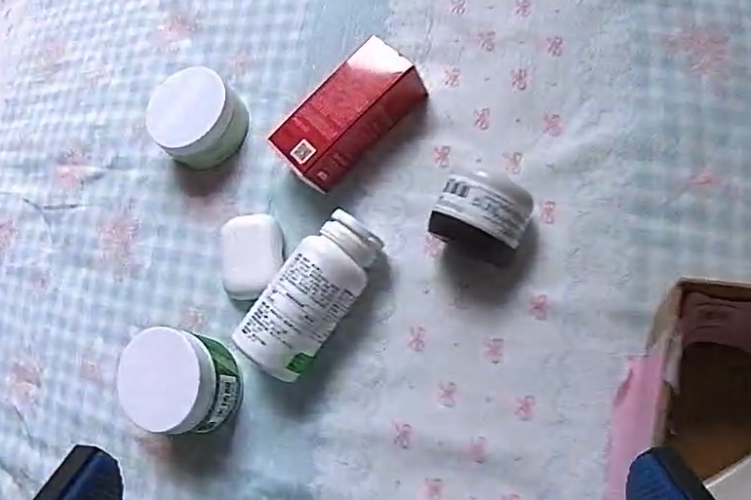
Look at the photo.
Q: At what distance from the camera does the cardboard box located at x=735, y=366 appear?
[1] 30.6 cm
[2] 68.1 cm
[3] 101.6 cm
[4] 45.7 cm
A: 1
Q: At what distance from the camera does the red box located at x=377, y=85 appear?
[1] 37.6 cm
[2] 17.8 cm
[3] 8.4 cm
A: 1
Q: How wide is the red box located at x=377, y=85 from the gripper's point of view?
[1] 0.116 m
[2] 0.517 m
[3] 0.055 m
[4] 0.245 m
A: 3
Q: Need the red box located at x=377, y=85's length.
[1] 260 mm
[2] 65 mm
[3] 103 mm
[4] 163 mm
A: 3
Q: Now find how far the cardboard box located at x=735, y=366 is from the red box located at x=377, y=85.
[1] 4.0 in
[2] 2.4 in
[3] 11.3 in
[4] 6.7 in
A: 3
